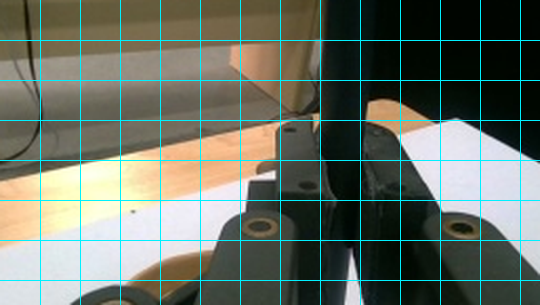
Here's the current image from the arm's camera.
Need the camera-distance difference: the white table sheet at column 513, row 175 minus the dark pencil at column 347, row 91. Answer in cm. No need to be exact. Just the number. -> 36
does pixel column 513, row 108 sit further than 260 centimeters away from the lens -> No
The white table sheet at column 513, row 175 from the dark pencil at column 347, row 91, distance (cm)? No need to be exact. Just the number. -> 43
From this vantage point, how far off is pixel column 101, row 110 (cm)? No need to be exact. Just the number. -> 187
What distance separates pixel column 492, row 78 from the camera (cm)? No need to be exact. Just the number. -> 114
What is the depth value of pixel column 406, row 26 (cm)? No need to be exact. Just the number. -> 132
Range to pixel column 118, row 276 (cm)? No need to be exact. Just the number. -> 28
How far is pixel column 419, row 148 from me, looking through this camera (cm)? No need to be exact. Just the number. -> 47
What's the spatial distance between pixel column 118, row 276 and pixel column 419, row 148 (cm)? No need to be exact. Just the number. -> 32
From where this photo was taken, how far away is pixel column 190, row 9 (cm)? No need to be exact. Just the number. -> 157
